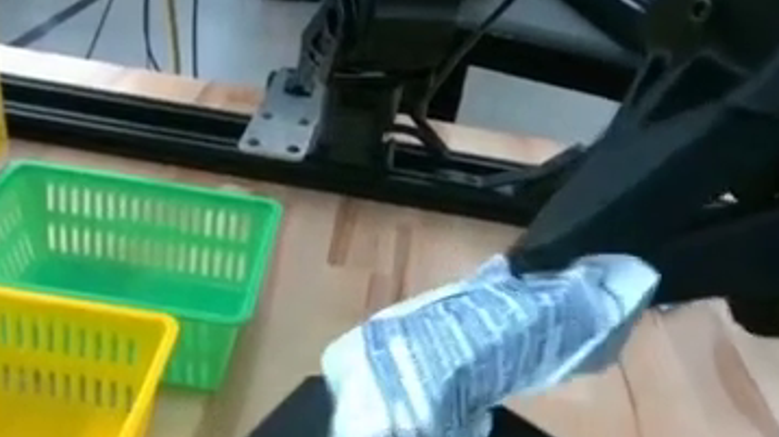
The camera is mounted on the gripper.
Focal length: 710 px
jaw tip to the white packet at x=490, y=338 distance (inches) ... 1.0
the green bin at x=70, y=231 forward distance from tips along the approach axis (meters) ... 0.299
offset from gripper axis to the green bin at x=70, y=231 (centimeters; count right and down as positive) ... -16.5, 5.3
